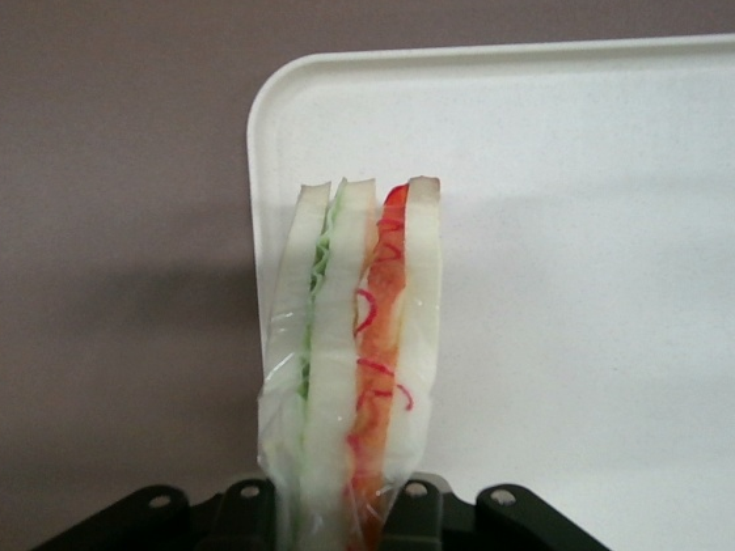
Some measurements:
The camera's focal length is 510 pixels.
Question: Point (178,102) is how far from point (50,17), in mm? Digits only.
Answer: 68

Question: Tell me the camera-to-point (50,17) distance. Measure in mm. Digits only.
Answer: 235

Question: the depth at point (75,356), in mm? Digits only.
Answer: 251

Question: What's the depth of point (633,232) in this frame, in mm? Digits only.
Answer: 232

